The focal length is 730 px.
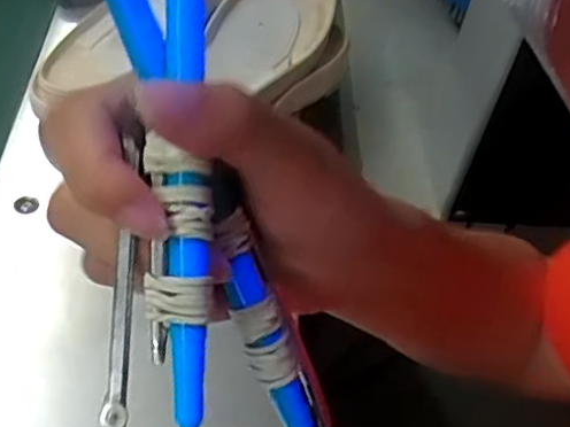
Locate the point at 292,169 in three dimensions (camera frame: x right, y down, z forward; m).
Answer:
(0.002, -0.012, 0.191)

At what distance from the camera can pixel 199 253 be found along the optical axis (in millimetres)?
183

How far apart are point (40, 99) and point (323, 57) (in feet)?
0.758

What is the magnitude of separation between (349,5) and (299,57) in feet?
0.834

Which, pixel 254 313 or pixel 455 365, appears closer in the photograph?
pixel 254 313

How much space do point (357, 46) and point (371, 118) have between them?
19.5 centimetres

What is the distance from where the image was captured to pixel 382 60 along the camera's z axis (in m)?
0.851

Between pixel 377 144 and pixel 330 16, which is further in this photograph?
pixel 377 144

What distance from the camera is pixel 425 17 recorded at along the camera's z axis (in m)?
0.818

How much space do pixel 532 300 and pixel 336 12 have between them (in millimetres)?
318

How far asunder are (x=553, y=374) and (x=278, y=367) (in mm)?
229

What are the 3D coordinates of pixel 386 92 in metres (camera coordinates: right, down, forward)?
(0.091, -0.110, 0.675)

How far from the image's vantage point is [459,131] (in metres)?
0.652

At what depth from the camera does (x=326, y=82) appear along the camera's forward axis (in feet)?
2.091

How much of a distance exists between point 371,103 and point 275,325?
1.607ft

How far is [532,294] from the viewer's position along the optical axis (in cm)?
37.5

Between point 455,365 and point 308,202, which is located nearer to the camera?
point 308,202

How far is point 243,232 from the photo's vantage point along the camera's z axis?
0.203 metres

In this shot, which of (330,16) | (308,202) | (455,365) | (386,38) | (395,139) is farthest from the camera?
(386,38)

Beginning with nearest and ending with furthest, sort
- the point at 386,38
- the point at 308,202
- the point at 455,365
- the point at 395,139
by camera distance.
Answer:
the point at 308,202, the point at 455,365, the point at 395,139, the point at 386,38

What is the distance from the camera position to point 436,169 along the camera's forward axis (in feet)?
2.274

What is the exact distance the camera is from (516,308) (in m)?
0.362

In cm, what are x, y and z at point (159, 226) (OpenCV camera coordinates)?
(-3.1, 0.3, 17.9)
